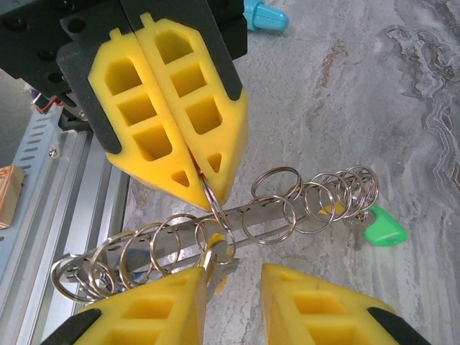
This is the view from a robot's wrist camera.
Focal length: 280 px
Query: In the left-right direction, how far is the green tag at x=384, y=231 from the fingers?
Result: right: 9.7 cm
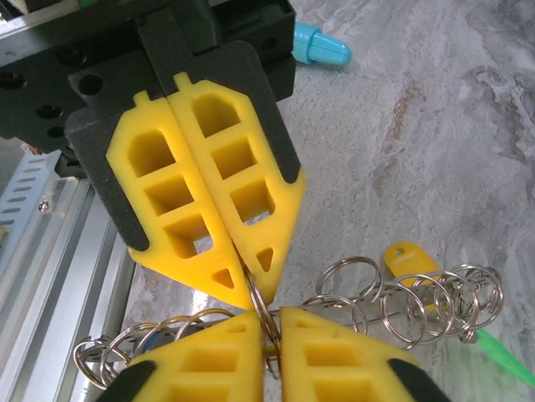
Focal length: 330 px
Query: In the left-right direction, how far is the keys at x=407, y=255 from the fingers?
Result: right: 7.6 cm
